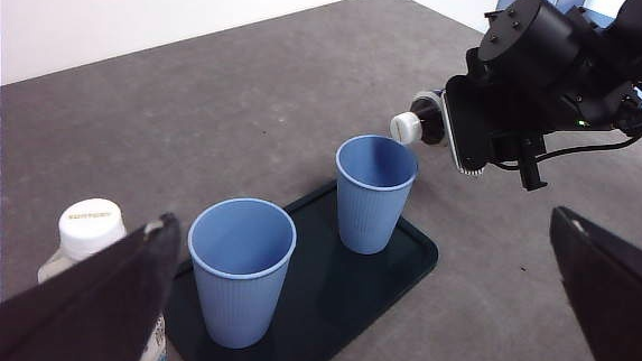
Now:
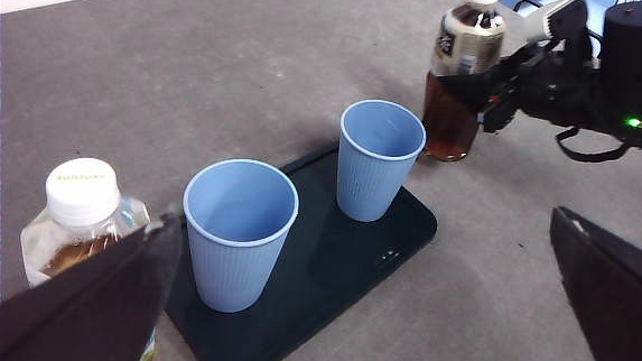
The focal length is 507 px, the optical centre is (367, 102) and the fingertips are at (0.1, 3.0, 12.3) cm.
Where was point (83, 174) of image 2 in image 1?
[92, 213]
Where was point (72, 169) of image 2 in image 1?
[82, 209]
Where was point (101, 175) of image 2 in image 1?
[107, 213]
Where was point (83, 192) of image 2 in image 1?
[92, 228]
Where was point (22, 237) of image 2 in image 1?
[39, 274]
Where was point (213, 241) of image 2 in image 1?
[217, 276]
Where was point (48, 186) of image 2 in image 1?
[61, 225]
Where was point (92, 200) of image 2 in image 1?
[100, 234]
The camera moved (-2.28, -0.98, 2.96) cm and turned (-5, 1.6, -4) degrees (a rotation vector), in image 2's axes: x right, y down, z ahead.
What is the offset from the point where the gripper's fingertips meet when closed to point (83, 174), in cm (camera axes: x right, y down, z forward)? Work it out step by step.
In image 1: (92, 213)
Lens distortion: small
Corrected for the turn = (92, 213) rotated by (5, -1.6, 4) degrees = (72, 149)
Disparity in y = 149 − 174 = -25 px
Pixels from centre = 149 − 102 = 47 px
Depth = (focal length × move down − pixels from centre × move ahead) ÷ disparity = (507 × (-0.98) − 47 × 2.96) ÷ (-25) = (-496.86 − 139.12) ÷ (-25) = -635.98 ÷ (-25) = 25.4 cm
Right of the camera = (x − centre x) × depth ÷ focal length = (83 − 367) × 25.4 ÷ 507 = -14.2 cm
Down from the camera = (y − centre y) × depth ÷ focal length = (174 − 102) × 25.4 ÷ 507 = 3.6 cm
From the fingertips = (right, down, depth) − fingertips = (-14.2, 3.6, 25.4) − (0.1, 3.0, 12.3) = (-14.3, 0.6, 13.1) cm
If I closed now, would that point be between the fingertips? no
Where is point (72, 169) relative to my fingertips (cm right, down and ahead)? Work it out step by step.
In image 1: (82, 209)
Lens distortion: small
Corrected for the turn = (82, 209) rotated by (5, -1.6, 4) degrees = (62, 144)
Disparity in y = 144 − 169 = -25 px
Pixels from centre = 144 − 102 = 42 px
Depth = (focal length × move down − pixels from centre × move ahead) ÷ disparity = (507 × (-0.98) − 42 × 2.96) ÷ (-25) = (-496.86 − 124.32) ÷ (-25) = -621.18 ÷ (-25) = 24.8 cm
Right of the camera ≈ -14.3 cm
Down from the camera ≈ 3.2 cm
From the fingertips = (right, down, depth) − fingertips = (-14.3, 3.2, 24.8) − (0.1, 3.0, 12.3) = (-14.4, 0.2, 12.5) cm
If I closed now, would that point be between the fingertips? no
